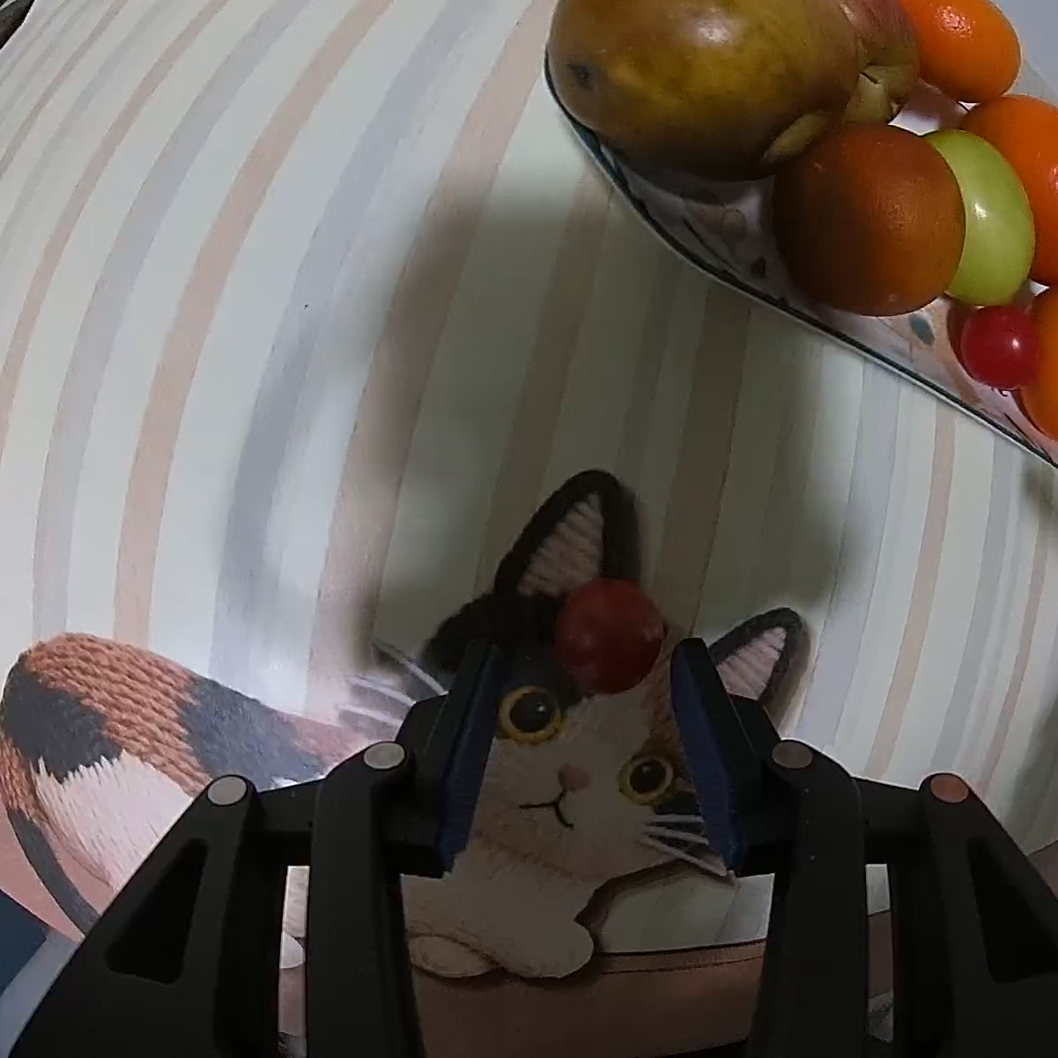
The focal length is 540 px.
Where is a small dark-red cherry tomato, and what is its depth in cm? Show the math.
Location: (609, 636)
Endpoints: (565, 668), (652, 602)
Size in pixels = √((652 − 565)² + (668 − 602)²) = 109 px
Physical size ≈ 2.7 cm
Depth = focal length × physical size / size in pixels = 540 × 2.7 / 109 = 13.4 cm
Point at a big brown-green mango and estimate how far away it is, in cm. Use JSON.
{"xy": [697, 55], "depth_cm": 6.5}
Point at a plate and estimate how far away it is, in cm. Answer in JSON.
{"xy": [721, 257], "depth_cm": 11.6}
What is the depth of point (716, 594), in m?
0.138
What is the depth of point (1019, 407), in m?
0.146
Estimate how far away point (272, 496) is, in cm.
11.4
